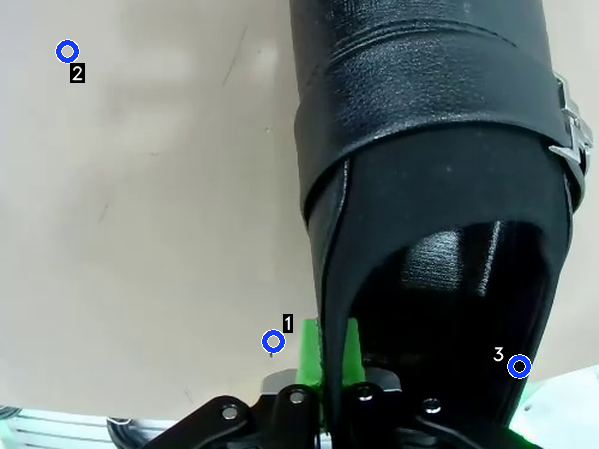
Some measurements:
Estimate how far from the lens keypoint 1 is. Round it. 21 cm, roughly.
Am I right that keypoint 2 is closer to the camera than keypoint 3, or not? no
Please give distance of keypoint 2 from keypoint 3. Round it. About 19 cm.
